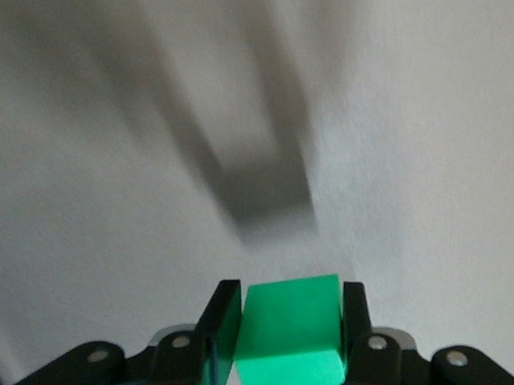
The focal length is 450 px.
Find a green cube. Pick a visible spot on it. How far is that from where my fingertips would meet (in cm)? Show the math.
Where the fingertips would meet: at (291, 326), depth ~ 16.4 cm
Green cube: at (288, 357), depth ~ 13.0 cm
Ahead = object depth - fingertip depth = 13.0 - 16.4 = -3.4 cm
Right of the fingertips ~ 0.1 cm
Down from the fingertips ~ -0.4 cm
Straight-line distance = sqrt(ahead**2 + right**2 + down**2) = sqrt((-3.4)**2 + 0.1**2 + (-0.4)**2) = 3.4 cm
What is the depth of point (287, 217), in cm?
19.9
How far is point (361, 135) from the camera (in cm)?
18.2
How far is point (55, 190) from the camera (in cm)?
18.2
